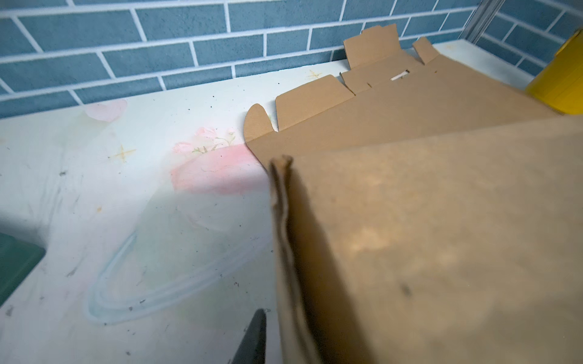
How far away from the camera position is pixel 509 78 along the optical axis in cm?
42.8

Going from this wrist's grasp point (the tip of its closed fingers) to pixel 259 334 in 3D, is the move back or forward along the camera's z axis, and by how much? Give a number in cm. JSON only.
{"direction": "back", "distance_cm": 2.0}

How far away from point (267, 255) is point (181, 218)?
98 millimetres

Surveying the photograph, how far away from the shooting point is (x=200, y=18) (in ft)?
1.017

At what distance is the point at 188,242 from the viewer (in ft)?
0.657

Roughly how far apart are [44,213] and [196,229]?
15.5 centimetres

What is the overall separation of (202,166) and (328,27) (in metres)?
0.361

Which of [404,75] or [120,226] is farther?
[404,75]

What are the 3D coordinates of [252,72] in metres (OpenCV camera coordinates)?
(-0.060, -0.231, 0.402)

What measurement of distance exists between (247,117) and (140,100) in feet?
0.572

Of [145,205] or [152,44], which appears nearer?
[145,205]

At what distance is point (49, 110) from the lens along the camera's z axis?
31.6 centimetres

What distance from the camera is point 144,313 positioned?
6.56 inches

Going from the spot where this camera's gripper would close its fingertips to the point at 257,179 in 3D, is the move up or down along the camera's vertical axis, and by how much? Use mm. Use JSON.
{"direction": "up", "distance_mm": 73}

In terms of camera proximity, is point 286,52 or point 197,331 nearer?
point 197,331

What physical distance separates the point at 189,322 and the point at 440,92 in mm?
502

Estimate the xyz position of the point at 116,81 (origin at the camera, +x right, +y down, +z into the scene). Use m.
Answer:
(-0.265, -0.175, 0.325)

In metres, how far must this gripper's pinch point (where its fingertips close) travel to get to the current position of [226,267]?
0.109

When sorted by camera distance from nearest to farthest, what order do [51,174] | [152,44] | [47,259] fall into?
[47,259] → [51,174] → [152,44]

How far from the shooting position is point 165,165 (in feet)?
0.816

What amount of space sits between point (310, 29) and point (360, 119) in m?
0.208

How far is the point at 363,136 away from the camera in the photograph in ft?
0.967

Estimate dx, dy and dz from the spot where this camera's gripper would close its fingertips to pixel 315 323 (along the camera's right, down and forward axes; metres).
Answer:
(0.017, 0.005, 0.005)

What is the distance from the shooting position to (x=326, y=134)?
292 millimetres

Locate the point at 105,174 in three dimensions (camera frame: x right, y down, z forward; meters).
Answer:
(-0.206, -0.027, 0.238)

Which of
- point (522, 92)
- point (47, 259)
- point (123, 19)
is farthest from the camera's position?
point (522, 92)

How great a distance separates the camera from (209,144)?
0.272 metres
